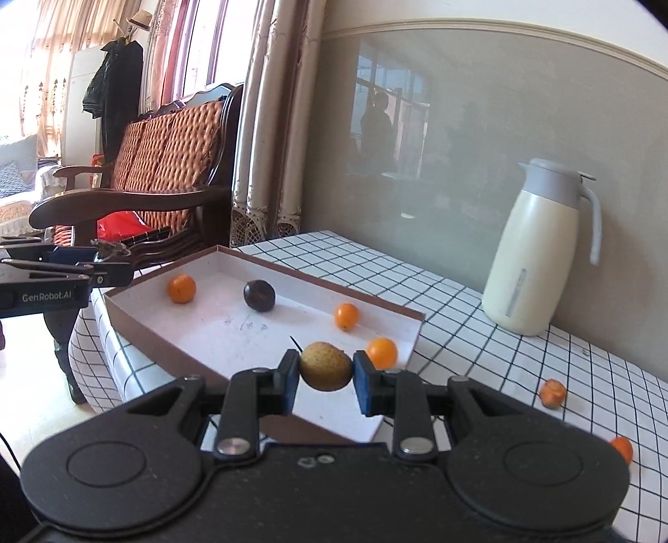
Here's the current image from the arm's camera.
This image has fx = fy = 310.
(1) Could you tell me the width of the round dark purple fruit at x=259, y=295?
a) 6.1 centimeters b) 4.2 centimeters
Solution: b
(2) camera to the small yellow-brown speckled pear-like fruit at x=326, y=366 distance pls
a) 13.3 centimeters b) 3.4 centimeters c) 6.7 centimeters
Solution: a
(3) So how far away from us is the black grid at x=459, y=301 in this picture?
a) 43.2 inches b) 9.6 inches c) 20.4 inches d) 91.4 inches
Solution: c
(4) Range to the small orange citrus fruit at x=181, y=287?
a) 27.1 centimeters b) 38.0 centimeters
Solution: b
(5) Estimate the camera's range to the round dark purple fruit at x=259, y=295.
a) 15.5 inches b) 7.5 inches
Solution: a
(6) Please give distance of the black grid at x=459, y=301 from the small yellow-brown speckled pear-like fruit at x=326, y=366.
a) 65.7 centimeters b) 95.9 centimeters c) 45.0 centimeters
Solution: c
